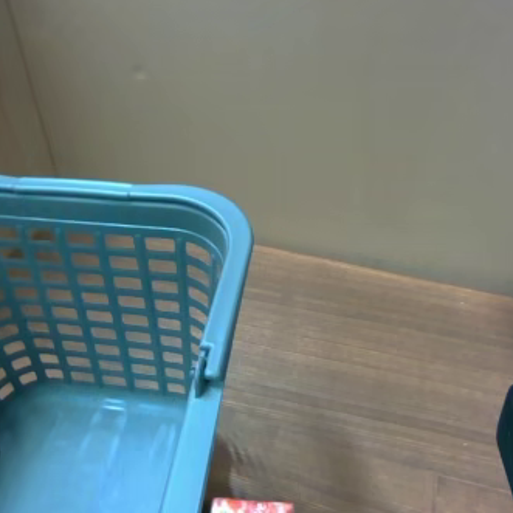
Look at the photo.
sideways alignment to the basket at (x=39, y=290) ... 19.4 cm left
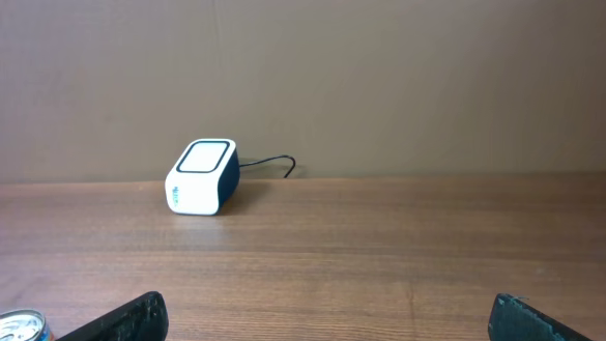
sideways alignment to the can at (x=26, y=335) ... 26.3 cm left
